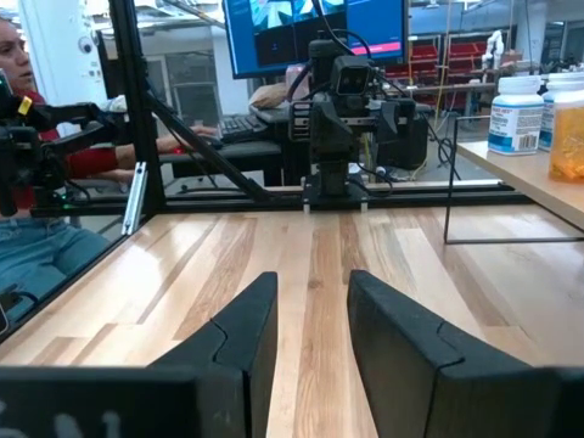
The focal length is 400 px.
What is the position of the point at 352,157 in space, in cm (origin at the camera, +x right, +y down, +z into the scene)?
(10.7, -11.0, 72.3)

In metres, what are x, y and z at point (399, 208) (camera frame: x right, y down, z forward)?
(0.199, -0.019, 0.748)

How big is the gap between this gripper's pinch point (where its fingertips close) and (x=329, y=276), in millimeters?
408

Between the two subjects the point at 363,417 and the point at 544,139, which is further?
the point at 544,139

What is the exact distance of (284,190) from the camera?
0.919 m

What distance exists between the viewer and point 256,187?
805 millimetres

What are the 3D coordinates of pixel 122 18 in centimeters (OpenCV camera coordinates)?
(-29.6, -34.8, 67.8)

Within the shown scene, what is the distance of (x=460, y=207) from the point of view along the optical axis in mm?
735

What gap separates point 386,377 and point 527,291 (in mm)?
449

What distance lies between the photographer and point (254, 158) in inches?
45.19

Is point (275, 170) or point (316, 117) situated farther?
point (275, 170)

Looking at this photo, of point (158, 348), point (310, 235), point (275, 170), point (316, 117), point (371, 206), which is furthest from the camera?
point (275, 170)

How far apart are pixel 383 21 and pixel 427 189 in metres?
0.560

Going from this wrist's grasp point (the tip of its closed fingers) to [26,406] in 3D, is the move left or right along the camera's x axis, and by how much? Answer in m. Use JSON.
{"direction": "left", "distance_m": 0.029}

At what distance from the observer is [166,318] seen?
1.442 ft

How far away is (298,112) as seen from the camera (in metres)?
0.560

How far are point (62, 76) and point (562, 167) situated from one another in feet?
8.924

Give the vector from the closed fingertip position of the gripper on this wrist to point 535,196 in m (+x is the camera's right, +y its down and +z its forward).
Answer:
(0.196, -0.038, 0.228)

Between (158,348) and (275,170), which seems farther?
(275,170)

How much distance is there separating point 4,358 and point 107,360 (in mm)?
112

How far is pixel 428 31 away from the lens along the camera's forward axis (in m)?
3.110

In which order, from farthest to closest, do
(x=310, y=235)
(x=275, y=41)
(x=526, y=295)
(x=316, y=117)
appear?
1. (x=275, y=41)
2. (x=310, y=235)
3. (x=316, y=117)
4. (x=526, y=295)

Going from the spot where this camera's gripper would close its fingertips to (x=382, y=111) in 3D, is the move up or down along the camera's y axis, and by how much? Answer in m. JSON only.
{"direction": "up", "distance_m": 0.169}

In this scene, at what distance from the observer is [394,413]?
2.96 inches

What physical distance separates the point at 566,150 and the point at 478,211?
1.254 feet

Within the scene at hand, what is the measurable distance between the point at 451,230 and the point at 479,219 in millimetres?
70

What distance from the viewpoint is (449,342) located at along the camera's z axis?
2.66 inches
